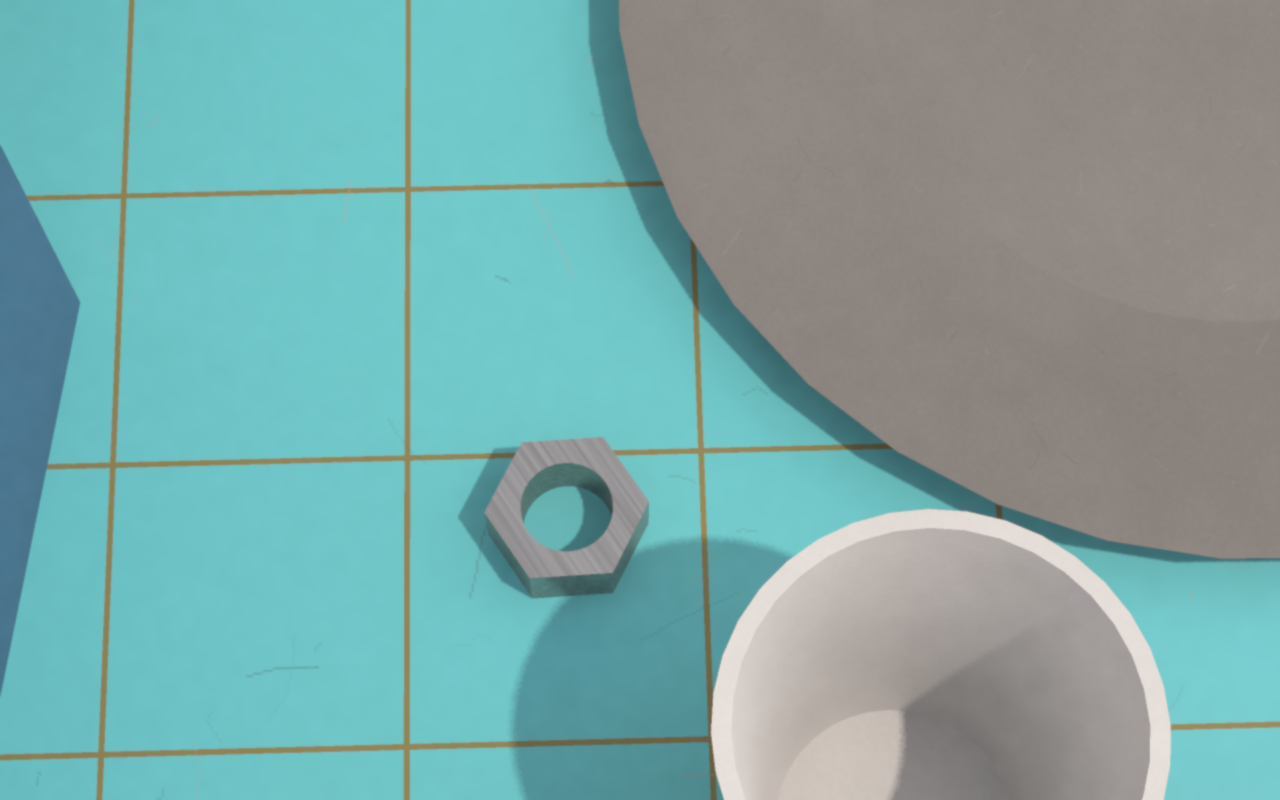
What's the z-distance of the nut at (551, 473) from the camera? Answer: Around 19.6 inches.
What's the range from the camera to point (1000, 795)? Answer: Around 19.0 inches.
Relative to point (1098, 775), how far back does point (1184, 423) sit? Answer: Around 2.6 inches.
Say whether point (1051, 714) is located less than 30 inches from the camera that shot this. Return a boolean. Answer: True
Roughly how far is point (1000, 795) from the nut at (551, 473) in the actual scene? Answer: Around 3.9 inches.
What distance is there between point (815, 373) and point (1098, 775)? Answer: Around 3.9 inches.
Distance, point (600, 361) to point (1051, 714)? Answer: Around 4.5 inches.
